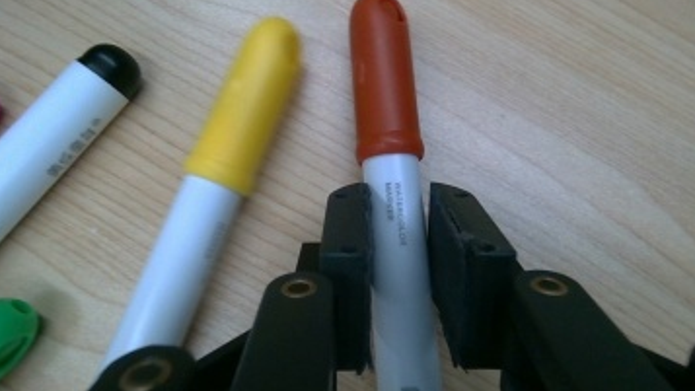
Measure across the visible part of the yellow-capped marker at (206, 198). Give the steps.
True size ≈ 1.5 cm
Edges: (179, 187), (237, 211)
Size in the image = √((237 − 179)² + (211 − 187)²) = 63 px
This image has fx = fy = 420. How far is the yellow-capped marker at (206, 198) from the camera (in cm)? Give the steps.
Depth = focal length × true size / size in the image = 420 × 1.5 / 63 = 10.0 cm
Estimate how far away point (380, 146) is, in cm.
8.7
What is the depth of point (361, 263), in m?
0.07
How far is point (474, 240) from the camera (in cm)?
7.1
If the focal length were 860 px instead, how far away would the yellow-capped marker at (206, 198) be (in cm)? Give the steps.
Depth = focal length × true size / size in the image = 860 × 1.5 / 63 = 20.5 cm
